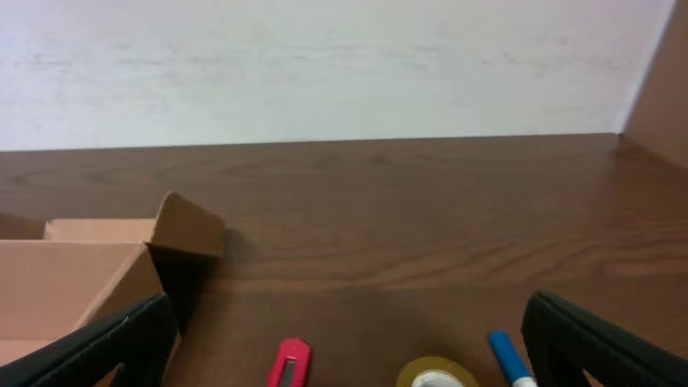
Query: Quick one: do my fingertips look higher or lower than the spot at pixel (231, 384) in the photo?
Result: higher
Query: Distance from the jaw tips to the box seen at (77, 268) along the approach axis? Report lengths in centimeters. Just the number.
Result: 12.5
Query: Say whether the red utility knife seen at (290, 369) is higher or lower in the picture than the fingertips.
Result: lower
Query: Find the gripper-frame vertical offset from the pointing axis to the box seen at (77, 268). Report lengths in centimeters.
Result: down: 7.8
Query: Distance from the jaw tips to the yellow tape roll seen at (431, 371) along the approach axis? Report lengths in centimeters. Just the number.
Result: 9.3
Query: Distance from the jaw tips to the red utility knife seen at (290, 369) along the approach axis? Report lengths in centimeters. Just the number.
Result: 10.5
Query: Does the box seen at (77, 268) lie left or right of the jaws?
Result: left
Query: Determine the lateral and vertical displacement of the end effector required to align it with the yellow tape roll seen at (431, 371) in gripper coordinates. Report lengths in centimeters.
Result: right: 6.1, down: 13.9
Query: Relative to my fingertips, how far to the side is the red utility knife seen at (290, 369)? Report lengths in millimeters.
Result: left: 37
